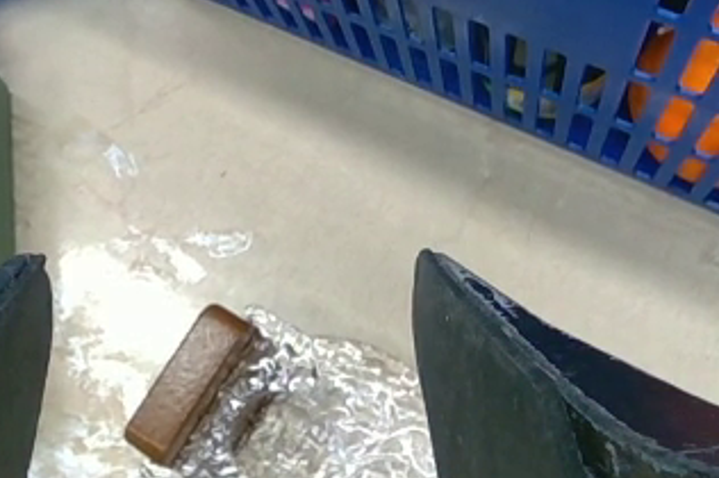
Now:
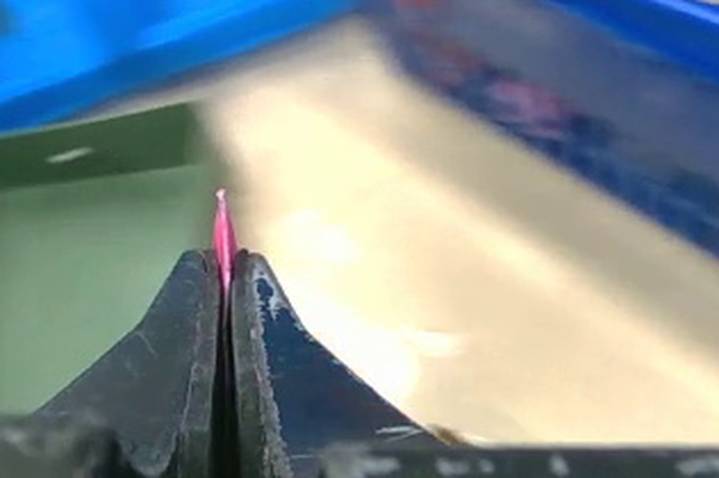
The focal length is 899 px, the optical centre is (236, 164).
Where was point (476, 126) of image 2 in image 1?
[257, 25]
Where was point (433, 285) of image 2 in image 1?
[224, 188]
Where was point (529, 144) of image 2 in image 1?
[311, 35]
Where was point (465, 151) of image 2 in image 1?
[247, 51]
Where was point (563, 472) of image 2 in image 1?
on the gripper
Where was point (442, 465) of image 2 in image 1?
on the gripper
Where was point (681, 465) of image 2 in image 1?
on the gripper
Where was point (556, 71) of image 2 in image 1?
out of view
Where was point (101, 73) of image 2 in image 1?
out of view
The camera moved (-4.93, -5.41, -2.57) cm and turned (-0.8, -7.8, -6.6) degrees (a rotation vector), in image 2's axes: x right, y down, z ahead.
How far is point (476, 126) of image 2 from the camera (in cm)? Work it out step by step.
Same point in image 1: (257, 25)
Lens distortion: small
Corrected for the turn = (257, 25) rotated by (0.8, 7.8, 6.6) degrees = (397, 21)
Parallax in y = 21 − 126 = -105 px
Pixels from centre = 21 − 164 = -143 px
Depth = (focal length × move down − pixels from centre × move ahead) ÷ parallax = (899 × (-5.41) − (-143) × (-2.57)) ÷ (-105) = (-4863.59 − 367.51) ÷ (-105) = -5231.1 ÷ (-105) = 49.8 cm
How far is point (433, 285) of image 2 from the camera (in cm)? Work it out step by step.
Same point in image 1: (224, 188)
Lens distortion: small
Corrected for the turn = (224, 188) rotated by (0.8, 7.8, 6.6) degrees = (345, 181)
Parallax in y = 181 − 285 = -104 px
Pixels from centre = 181 − 164 = 17 px
Depth = (focal length × move down − pixels from centre × move ahead) ÷ parallax = (899 × (-5.41) − 17 × (-2.57)) ÷ (-104) = (-4863.59 − (-43.69)) ÷ (-104) = -4819.9 ÷ (-104) = 46.3 cm
